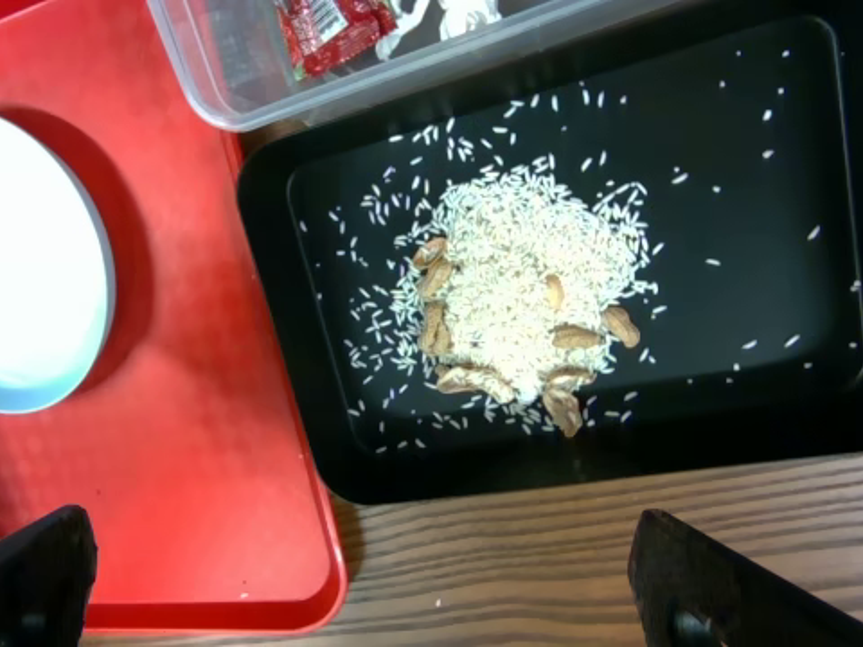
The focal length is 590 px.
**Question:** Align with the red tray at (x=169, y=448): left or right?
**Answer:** It's left for the red tray at (x=169, y=448).

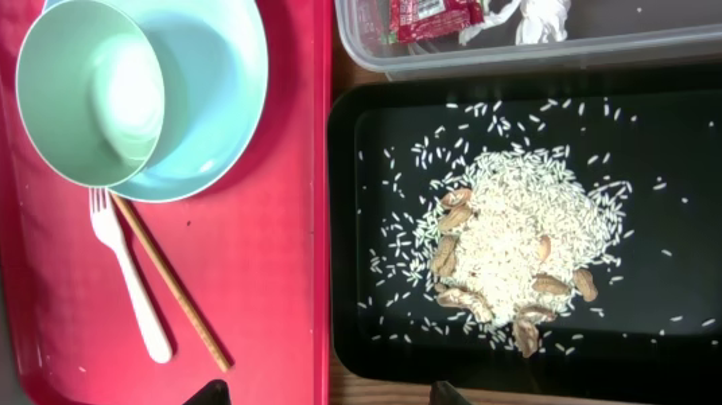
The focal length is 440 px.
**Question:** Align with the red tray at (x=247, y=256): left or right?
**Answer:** It's left for the red tray at (x=247, y=256).

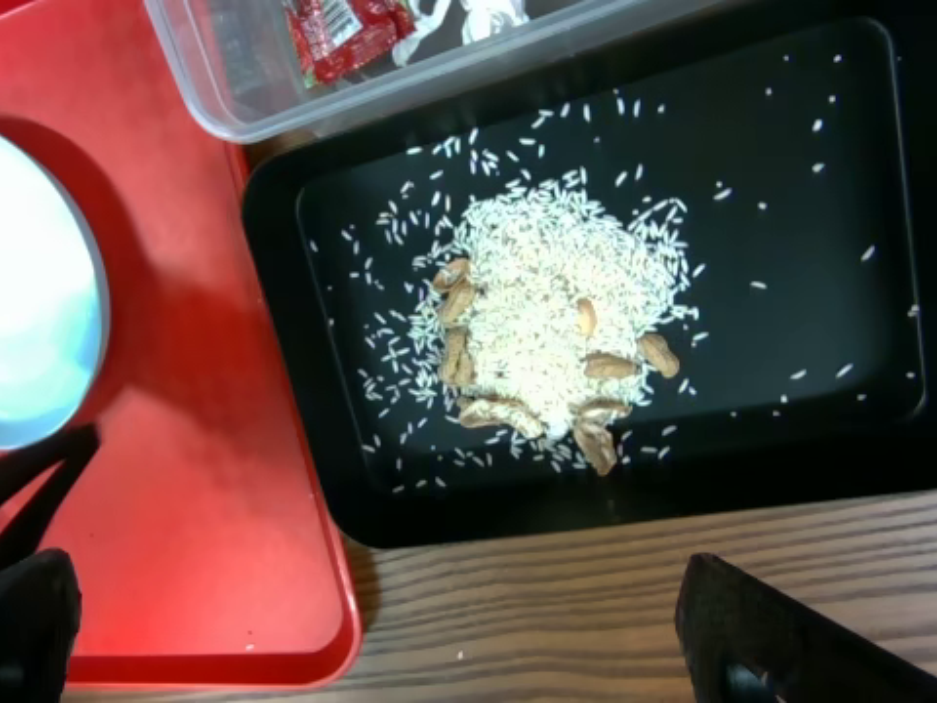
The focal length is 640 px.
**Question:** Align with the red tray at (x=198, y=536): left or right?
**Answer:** It's left for the red tray at (x=198, y=536).

